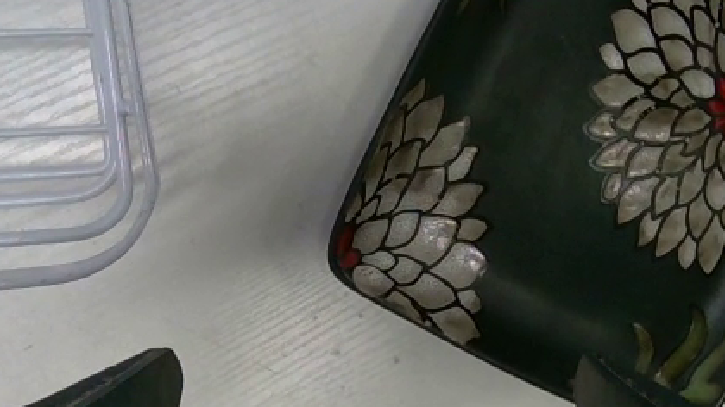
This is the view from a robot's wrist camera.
> Before grasping the black floral plate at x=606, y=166, does the gripper need to go left? Write 1 for yes and 0 for no.
0
> How much reach is still needed along the approach axis to get level with the black floral plate in cm? Round it.
13 centimeters
